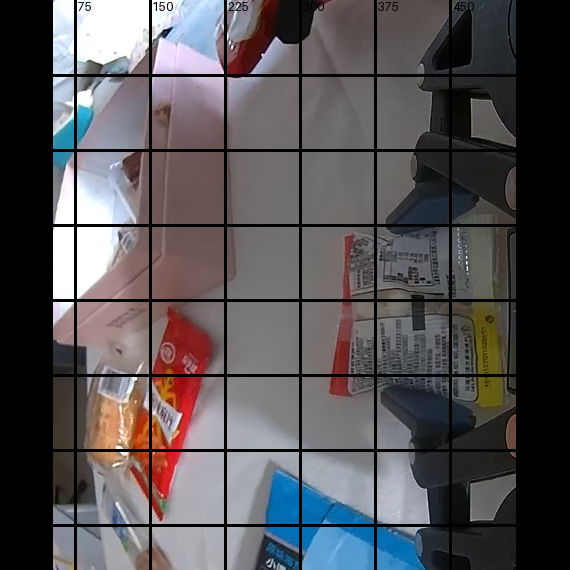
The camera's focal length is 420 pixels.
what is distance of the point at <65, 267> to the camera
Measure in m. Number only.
0.366
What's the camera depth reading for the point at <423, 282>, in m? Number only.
0.140
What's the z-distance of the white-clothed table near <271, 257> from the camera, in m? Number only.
0.238
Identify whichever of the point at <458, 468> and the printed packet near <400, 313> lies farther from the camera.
printed packet near <400, 313>
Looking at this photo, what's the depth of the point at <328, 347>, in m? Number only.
0.195
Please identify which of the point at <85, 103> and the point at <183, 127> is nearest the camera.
point at <183, 127>
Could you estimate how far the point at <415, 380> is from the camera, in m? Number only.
0.137
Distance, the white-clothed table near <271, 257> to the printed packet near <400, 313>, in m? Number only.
0.108
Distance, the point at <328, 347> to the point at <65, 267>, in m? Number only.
0.291
